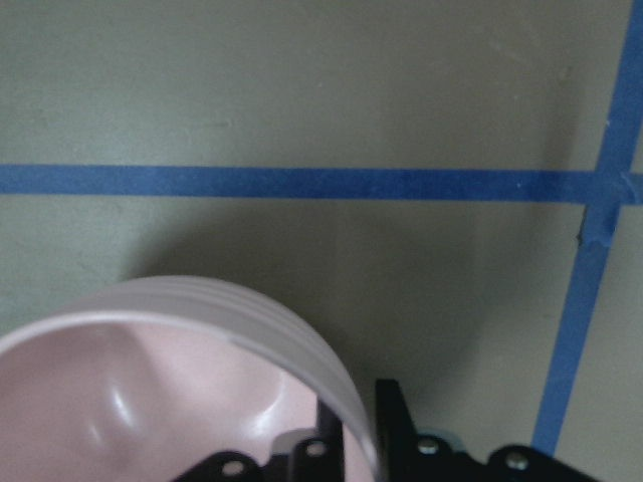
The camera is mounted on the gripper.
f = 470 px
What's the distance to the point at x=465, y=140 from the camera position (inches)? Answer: Maybe 5.4 in.
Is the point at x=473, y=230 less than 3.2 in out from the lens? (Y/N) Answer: N
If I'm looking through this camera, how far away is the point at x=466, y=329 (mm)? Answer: Roughly 162 mm.
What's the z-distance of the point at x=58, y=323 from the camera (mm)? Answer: Looks like 104 mm.
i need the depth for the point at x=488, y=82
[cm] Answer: I'd say 12.9 cm.
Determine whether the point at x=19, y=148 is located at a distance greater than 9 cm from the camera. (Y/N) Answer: Y
